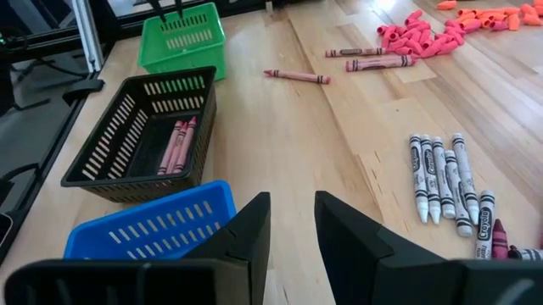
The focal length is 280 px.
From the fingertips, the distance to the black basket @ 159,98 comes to 28.0 cm.
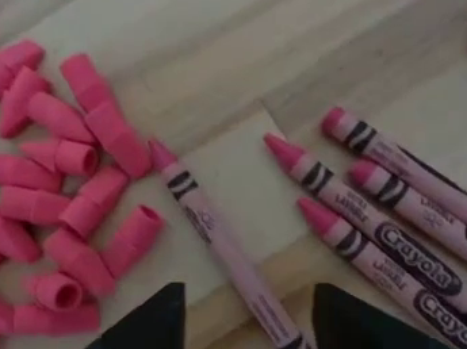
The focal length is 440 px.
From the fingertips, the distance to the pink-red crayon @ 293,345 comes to 3.1 cm.
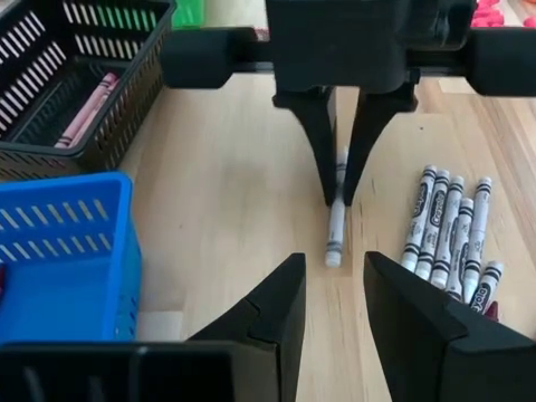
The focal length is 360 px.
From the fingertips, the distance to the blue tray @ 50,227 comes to 15.7 cm.
